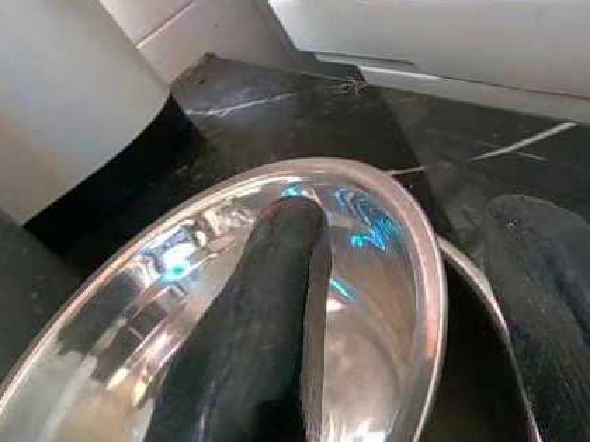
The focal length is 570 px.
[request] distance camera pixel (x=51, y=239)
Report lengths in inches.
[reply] Roughly 14.9 inches.
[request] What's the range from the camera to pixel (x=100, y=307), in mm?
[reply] Roughly 210 millimeters.
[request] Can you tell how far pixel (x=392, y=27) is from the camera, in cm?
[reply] Roughly 33.5 centimeters.
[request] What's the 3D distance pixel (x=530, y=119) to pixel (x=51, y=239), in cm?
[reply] Roughly 30.6 centimeters.
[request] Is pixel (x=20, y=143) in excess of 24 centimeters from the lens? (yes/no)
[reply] Yes.
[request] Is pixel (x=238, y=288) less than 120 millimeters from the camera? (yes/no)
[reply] Yes.
